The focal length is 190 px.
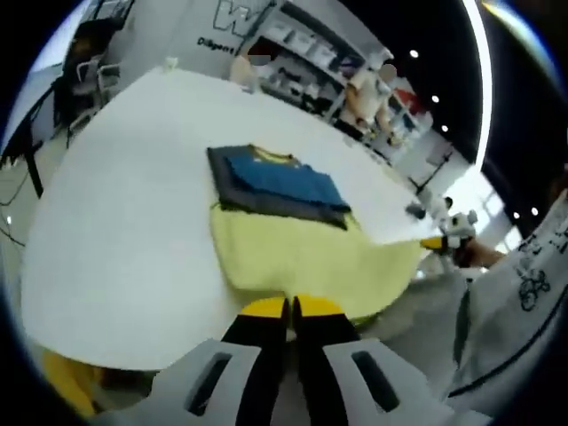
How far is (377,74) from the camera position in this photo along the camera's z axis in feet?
4.059

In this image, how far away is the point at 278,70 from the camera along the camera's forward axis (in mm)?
2250

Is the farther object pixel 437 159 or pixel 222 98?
pixel 437 159

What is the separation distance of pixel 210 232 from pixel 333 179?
44.7cm

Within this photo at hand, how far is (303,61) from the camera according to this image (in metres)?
2.237

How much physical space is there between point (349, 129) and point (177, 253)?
5.754 feet

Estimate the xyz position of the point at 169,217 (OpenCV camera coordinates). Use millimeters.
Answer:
(-155, 6, 210)

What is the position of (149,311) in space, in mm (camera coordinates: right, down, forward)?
(-137, 97, 129)

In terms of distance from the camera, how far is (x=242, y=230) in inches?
9.98

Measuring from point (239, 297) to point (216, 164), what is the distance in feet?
0.764

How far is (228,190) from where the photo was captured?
0.287 metres

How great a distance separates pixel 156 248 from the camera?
176 millimetres

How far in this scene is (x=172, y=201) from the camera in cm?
22.9

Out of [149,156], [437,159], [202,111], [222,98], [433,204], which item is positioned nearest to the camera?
[149,156]

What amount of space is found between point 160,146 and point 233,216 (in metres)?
0.206

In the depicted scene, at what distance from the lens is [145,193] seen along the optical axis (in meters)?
0.208

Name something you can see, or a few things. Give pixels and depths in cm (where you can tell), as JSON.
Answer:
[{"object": "yellow cloth", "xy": [311, 257]}, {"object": "blue garment", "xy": [286, 178], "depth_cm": 40.2}, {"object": "dark template", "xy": [266, 201], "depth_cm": 32.1}, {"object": "white table", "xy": [124, 231]}]

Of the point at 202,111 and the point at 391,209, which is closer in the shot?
the point at 202,111
